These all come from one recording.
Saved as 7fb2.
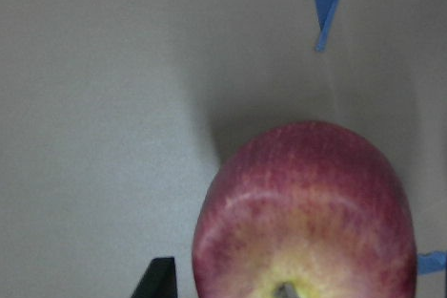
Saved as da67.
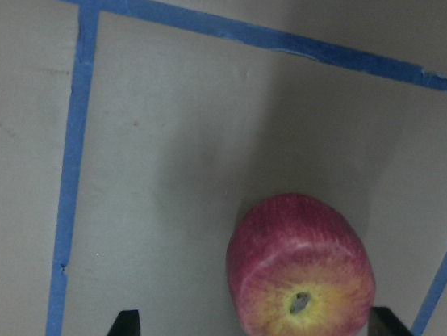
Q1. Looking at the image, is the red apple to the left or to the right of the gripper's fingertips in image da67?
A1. right

